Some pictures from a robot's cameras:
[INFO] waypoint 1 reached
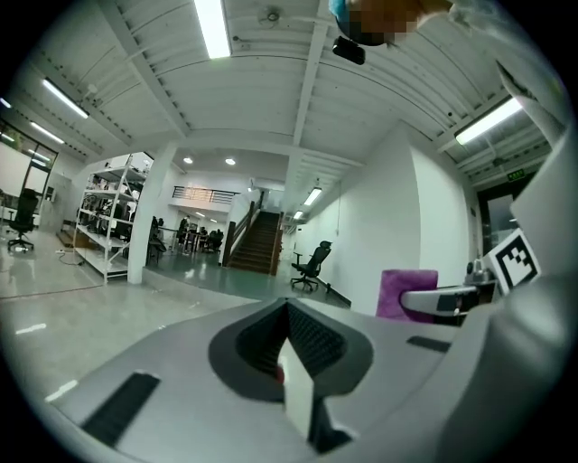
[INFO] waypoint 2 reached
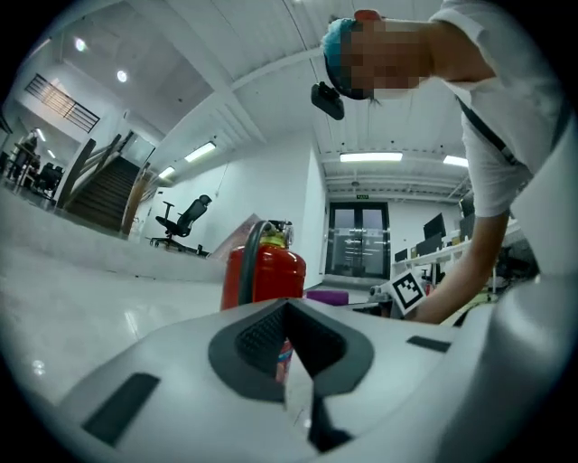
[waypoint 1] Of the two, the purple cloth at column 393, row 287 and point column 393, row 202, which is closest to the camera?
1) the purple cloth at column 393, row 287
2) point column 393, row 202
1
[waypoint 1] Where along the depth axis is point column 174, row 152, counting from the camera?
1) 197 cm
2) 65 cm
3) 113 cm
1
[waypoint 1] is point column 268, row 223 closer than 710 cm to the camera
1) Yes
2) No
1
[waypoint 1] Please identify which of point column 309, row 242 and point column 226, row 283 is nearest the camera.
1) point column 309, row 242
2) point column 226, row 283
2
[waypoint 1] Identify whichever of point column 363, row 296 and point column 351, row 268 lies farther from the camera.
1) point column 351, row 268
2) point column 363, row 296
1
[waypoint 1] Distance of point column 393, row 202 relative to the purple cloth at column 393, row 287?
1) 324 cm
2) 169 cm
2
